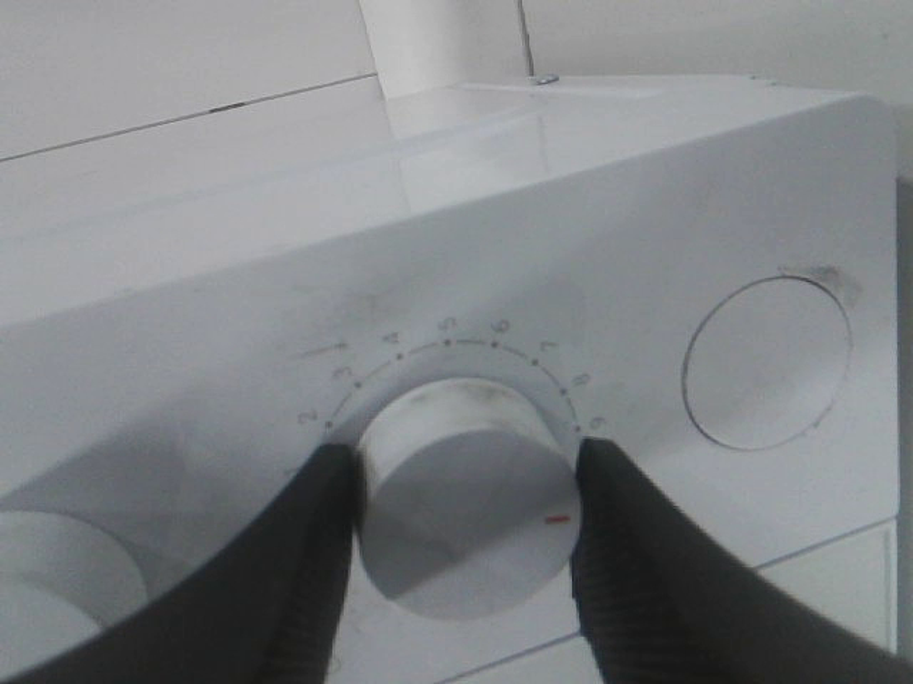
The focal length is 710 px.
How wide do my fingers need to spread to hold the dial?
3.3 centimetres.

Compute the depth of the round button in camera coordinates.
13.5 centimetres.

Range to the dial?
10.7 centimetres.

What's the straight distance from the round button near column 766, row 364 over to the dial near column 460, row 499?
6.7 centimetres.

